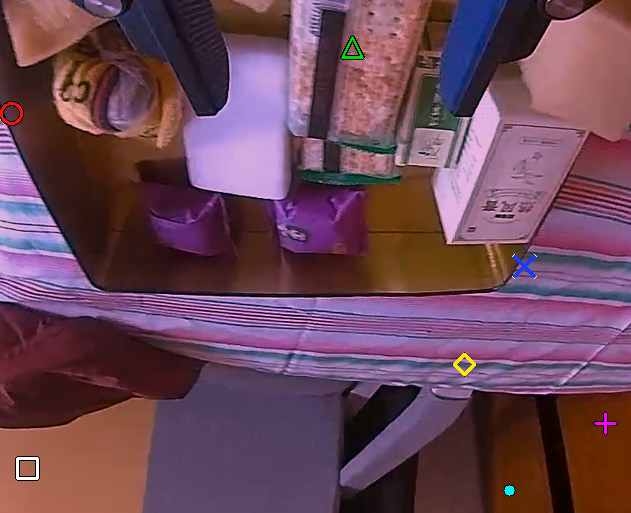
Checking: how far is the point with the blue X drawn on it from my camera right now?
About 38 centimeters
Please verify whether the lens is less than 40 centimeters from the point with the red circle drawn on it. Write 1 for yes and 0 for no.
1
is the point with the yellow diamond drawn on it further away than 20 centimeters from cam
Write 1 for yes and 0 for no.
1
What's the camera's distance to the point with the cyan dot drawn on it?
About 113 centimeters
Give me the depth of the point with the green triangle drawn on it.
About 19 centimeters
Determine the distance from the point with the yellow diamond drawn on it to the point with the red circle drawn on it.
About 46 centimeters
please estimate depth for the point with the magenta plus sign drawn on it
About 88 centimeters
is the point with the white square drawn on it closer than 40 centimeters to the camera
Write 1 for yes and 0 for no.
0
